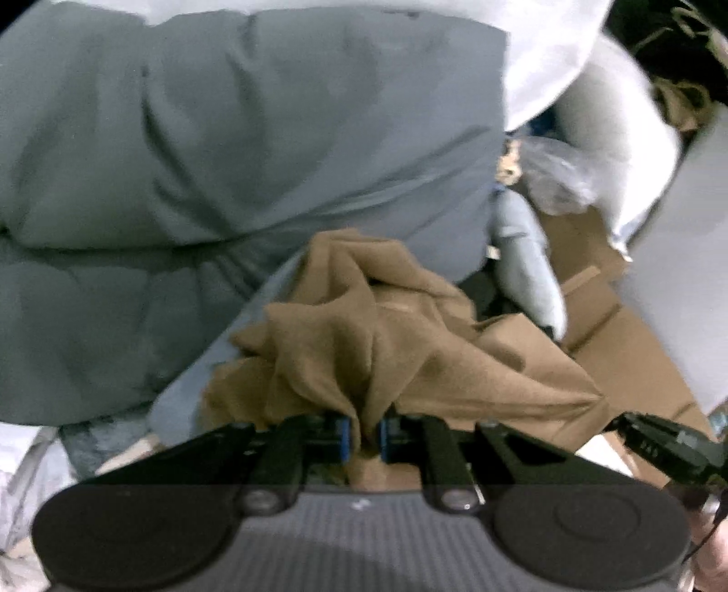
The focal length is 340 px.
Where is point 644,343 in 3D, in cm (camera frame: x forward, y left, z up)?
(55.5, -62.5, -5.5)

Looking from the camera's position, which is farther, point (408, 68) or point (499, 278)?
point (499, 278)

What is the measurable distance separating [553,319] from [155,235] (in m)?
0.59

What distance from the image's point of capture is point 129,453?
0.27m

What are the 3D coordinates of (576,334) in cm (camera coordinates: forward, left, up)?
(70.0, -51.4, -3.9)

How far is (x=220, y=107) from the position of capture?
0.692 ft

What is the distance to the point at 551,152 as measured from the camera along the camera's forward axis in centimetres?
53.7

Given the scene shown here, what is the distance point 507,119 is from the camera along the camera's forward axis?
1.562 ft

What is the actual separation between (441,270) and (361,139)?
24.4cm

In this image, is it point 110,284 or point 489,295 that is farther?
point 489,295

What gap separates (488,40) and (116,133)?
49.0 centimetres

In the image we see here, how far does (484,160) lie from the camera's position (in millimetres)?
433

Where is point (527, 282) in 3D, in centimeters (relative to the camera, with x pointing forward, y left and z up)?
(50.7, -26.8, 6.0)

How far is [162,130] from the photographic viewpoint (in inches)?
7.56

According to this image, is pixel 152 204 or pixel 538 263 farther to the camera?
pixel 538 263

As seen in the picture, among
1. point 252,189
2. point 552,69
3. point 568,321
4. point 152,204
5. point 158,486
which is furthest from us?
point 568,321

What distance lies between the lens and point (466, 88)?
34.9 centimetres

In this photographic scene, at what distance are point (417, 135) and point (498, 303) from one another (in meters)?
0.32

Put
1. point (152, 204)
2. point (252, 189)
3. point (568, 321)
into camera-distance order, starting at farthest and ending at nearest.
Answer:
point (568, 321), point (252, 189), point (152, 204)

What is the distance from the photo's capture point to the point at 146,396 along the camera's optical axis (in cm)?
28.6

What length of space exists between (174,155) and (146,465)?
0.24 meters

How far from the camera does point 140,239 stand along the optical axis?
227 mm

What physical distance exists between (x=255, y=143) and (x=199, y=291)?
14.9cm
